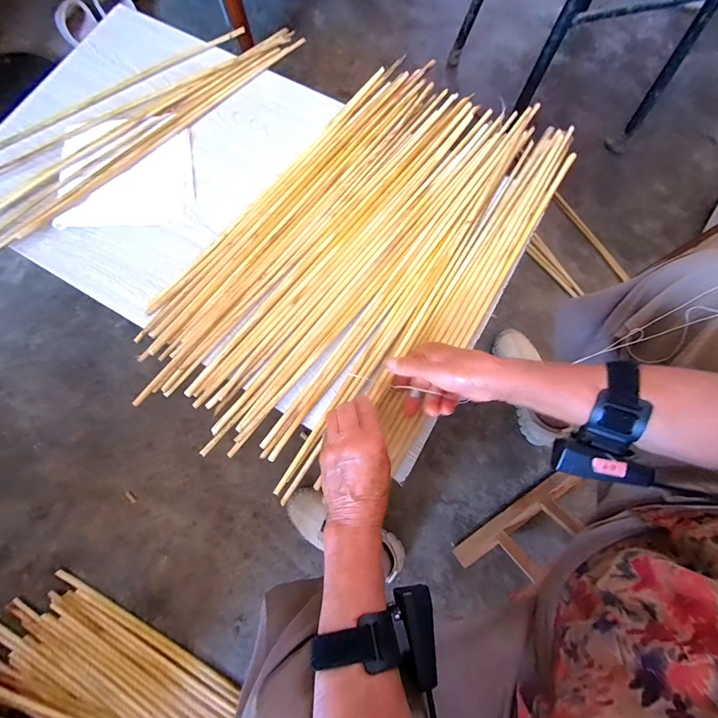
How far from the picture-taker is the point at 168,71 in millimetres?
545

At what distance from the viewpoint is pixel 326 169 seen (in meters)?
0.497

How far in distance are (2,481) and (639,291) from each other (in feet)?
3.606

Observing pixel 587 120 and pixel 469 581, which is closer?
pixel 469 581

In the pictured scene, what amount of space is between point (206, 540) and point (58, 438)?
377 millimetres

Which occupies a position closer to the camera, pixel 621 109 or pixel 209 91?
pixel 209 91

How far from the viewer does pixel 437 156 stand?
0.500 m

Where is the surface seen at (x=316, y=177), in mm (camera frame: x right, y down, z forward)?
(-60, -256, 495)

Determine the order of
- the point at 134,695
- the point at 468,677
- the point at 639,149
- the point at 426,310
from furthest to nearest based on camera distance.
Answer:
the point at 639,149, the point at 134,695, the point at 426,310, the point at 468,677

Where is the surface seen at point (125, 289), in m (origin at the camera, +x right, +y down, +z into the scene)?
(-0.314, -0.093, 0.472)

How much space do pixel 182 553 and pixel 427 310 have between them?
630 mm

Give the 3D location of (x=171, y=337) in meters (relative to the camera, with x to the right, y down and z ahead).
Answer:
(-0.240, -0.027, 0.448)

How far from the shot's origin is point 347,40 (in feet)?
3.044

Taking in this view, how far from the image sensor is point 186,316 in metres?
0.456

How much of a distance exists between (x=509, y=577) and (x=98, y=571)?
2.560ft

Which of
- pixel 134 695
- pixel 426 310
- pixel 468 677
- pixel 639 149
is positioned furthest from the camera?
pixel 639 149

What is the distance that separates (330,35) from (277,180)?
732 mm

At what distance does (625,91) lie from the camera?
0.861m

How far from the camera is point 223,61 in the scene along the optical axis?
549mm

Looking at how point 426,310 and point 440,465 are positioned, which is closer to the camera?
point 426,310

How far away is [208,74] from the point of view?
0.539m

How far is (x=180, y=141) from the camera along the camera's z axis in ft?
1.710

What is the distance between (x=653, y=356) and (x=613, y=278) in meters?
0.484
